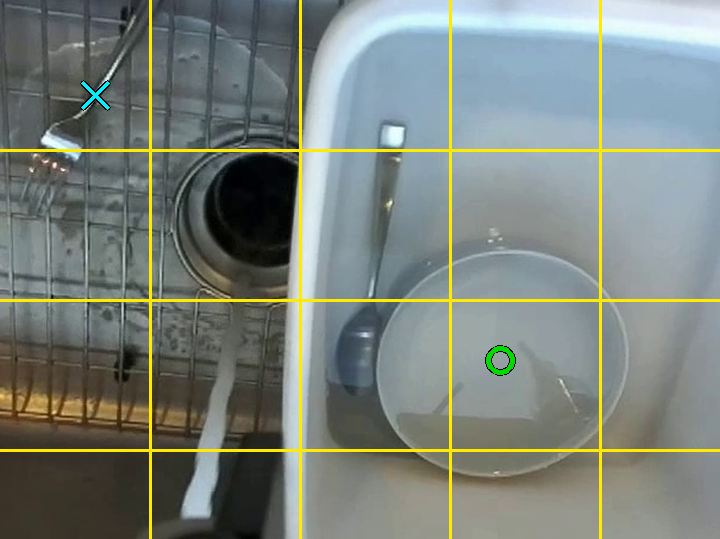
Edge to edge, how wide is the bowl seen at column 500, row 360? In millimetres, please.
176 millimeters.
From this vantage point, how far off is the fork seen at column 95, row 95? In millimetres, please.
585 millimeters.
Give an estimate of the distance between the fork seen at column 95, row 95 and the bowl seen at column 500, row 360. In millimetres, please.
333 millimeters.
